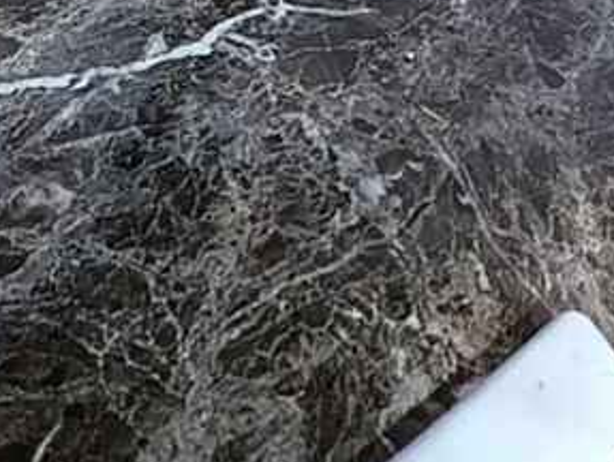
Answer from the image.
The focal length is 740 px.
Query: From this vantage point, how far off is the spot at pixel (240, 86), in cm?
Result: 26.9 cm.
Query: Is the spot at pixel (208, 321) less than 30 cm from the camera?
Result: Yep.
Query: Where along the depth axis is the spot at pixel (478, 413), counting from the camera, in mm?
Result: 215 mm.
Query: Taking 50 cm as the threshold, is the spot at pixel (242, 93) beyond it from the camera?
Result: Nope.
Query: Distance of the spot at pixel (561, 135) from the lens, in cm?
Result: 32.0 cm.
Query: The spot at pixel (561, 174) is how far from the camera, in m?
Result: 0.307 m.
